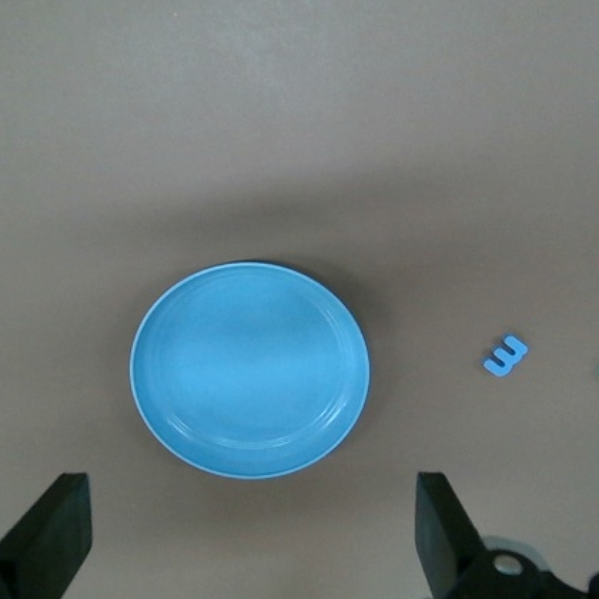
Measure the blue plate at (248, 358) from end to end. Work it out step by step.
Actual span ≈ 19.6 cm
Edge pixels: (130, 370), (368, 370)
Span in the image = 368 − 130 = 238 px
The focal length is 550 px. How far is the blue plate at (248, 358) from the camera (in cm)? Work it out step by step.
Distance from the camera = focal length × actual span ÷ span in the image = 550 × 19.6 ÷ 238 = 45.3 cm
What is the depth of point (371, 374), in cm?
48.7
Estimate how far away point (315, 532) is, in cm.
53.2
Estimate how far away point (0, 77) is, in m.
0.411
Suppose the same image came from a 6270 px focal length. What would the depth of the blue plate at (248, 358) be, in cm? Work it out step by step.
Distance from the camera = focal length × actual span ÷ span in the image = 6270 × 19.6 ÷ 238 = 516.4 cm
